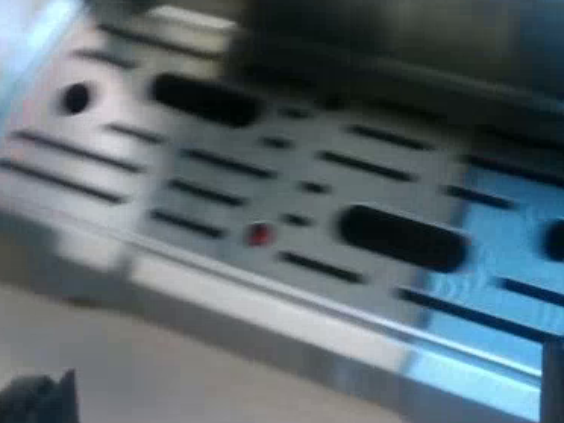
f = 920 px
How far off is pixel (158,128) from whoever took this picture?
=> I'd estimate 0.406 m.
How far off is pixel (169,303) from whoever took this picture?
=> I'd estimate 0.378 m.
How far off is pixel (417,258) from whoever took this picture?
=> I'd estimate 0.357 m.
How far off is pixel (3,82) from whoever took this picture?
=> I'd estimate 0.439 m.
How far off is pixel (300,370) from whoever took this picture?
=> I'd estimate 0.373 m.
